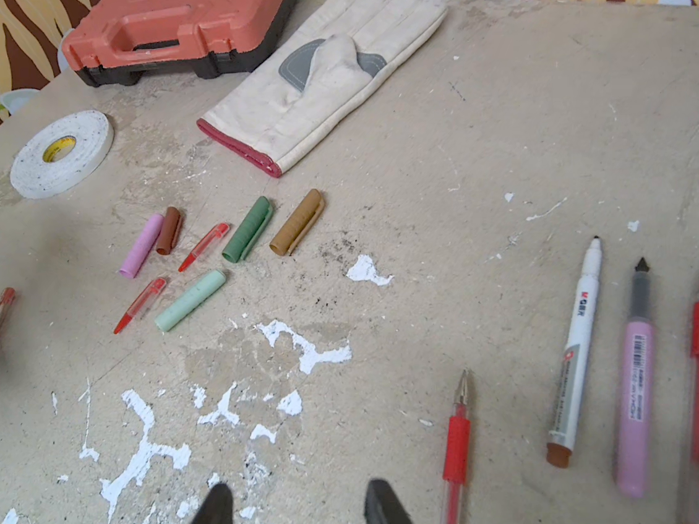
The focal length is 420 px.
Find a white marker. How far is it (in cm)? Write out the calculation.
Location: (575, 349)
Edges: (556, 467), (598, 237)
Size in the image = √((598 - 556)² + (467 - 237)²) = 234 px
Physical size ≈ 12.9 cm
Distance = focal length · physical size / size in the image = 420 · 12.9 / 234 = 23.2 cm
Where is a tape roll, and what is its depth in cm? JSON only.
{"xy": [60, 154], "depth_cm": 46.5}
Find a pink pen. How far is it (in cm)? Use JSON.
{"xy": [634, 388], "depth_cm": 20.0}
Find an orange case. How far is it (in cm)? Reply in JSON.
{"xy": [184, 8], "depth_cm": 45.7}
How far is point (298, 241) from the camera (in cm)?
31.3
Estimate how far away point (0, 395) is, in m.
0.32
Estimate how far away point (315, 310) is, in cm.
28.2
